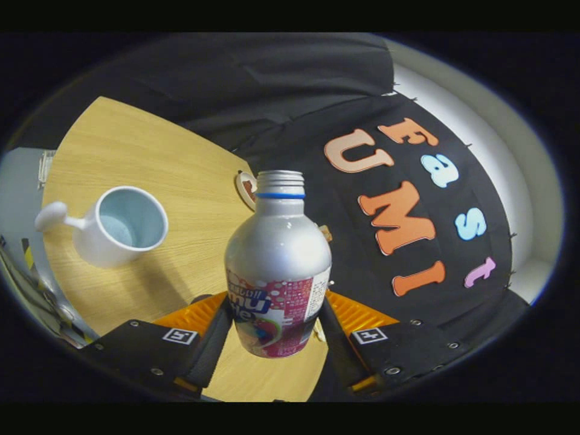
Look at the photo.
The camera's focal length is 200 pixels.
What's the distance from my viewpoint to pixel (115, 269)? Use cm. The estimated depth of pixel (115, 269) from the camera is 16cm.
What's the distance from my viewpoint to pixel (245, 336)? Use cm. The estimated depth of pixel (245, 336) from the camera is 12cm.
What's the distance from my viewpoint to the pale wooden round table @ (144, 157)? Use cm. The estimated depth of the pale wooden round table @ (144, 157) from the camera is 28cm.
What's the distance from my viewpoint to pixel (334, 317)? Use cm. The estimated depth of pixel (334, 317) from the camera is 10cm.
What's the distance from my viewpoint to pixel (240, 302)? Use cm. The estimated depth of pixel (240, 302) from the camera is 11cm.
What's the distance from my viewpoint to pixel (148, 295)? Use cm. The estimated depth of pixel (148, 295) from the camera is 19cm.
